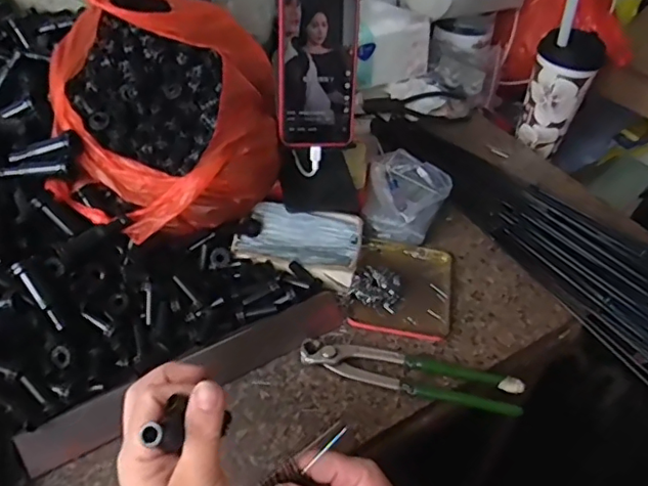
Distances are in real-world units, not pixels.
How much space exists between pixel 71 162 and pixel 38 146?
3.1 cm

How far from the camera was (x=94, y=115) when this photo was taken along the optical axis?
0.556m

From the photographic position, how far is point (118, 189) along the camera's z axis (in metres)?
0.545

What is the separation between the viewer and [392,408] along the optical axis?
1.629 feet

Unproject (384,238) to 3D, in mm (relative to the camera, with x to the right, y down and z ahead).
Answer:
(68, -4, 639)

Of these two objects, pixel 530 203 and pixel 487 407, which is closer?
pixel 487 407

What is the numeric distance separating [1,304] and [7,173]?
0.135 metres

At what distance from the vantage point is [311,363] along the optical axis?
516 mm

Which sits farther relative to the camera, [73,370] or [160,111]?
[160,111]

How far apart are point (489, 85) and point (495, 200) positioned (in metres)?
0.281

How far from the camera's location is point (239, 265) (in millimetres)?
564

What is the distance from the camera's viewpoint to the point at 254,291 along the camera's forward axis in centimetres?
54.9

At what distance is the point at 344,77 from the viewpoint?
0.579m

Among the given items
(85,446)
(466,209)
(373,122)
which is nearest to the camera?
(85,446)

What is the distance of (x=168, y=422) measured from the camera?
320mm

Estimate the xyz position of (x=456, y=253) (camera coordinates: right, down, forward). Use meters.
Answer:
(0.151, 0.012, 0.647)

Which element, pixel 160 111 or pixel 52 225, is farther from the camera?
pixel 160 111

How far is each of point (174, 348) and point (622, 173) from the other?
921 mm

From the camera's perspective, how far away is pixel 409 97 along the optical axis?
84.4cm

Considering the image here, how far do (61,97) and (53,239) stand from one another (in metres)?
0.143

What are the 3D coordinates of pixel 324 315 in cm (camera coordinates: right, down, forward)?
(0.1, 7.2, 56.3)

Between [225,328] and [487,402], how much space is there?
9.53 inches

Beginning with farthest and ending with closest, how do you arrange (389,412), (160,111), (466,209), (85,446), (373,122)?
1. (373,122)
2. (466,209)
3. (160,111)
4. (389,412)
5. (85,446)
